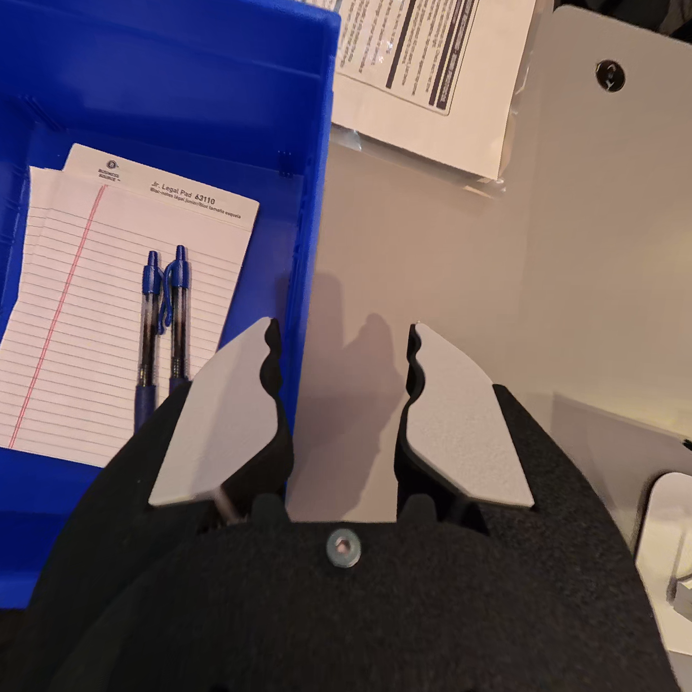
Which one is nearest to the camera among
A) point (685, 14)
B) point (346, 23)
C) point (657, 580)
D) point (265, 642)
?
point (265, 642)

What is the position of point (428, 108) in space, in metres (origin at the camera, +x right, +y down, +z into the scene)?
(0.068, -0.197, 0.241)

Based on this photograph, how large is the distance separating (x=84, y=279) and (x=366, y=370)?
0.668ft

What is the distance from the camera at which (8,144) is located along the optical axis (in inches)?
7.20

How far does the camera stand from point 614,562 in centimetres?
5.1

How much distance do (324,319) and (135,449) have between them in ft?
0.540

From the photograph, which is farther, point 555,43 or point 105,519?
point 555,43

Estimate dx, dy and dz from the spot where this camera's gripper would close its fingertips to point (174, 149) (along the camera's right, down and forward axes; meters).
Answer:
(-0.122, -0.131, 0.065)

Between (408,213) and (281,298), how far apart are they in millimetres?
124

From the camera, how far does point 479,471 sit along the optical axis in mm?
65

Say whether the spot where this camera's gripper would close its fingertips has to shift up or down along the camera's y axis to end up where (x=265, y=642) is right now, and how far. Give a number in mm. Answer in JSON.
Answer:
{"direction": "down", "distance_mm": 50}

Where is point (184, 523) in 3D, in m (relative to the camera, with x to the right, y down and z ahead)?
(-0.031, 0.033, 0.055)

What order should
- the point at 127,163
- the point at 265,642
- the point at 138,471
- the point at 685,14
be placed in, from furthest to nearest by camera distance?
the point at 685,14 > the point at 127,163 > the point at 138,471 > the point at 265,642

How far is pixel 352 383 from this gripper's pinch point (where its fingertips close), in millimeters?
91

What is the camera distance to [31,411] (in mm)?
186

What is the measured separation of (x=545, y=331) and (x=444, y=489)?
0.271 m

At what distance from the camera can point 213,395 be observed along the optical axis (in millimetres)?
84

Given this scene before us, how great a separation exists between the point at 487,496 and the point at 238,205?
0.744 ft

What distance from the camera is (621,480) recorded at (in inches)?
11.42

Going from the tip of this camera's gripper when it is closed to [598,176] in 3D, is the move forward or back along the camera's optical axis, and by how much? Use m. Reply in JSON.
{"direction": "forward", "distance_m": 0.148}

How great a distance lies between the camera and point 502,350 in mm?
243

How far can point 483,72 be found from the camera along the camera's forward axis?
0.250 meters

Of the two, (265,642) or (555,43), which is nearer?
(265,642)

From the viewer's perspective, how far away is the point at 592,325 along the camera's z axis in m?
0.283

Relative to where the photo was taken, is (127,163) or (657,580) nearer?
(127,163)

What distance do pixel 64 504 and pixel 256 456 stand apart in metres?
0.220

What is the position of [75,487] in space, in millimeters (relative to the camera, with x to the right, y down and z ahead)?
(-178, 94, 191)
